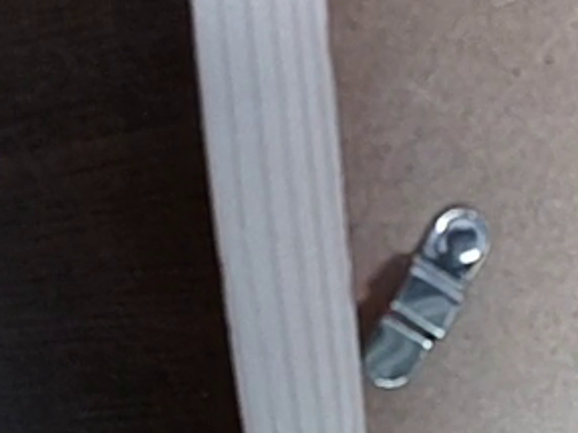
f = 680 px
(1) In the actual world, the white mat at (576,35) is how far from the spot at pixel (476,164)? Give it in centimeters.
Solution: No white mat in view, so I can't say.
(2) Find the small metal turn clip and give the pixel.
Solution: (425,301)
